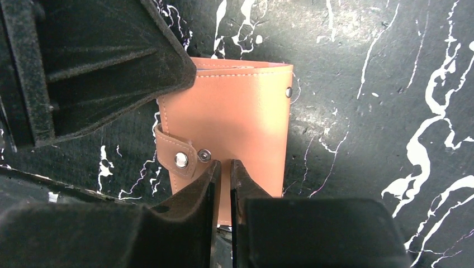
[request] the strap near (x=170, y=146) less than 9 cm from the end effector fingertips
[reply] Yes
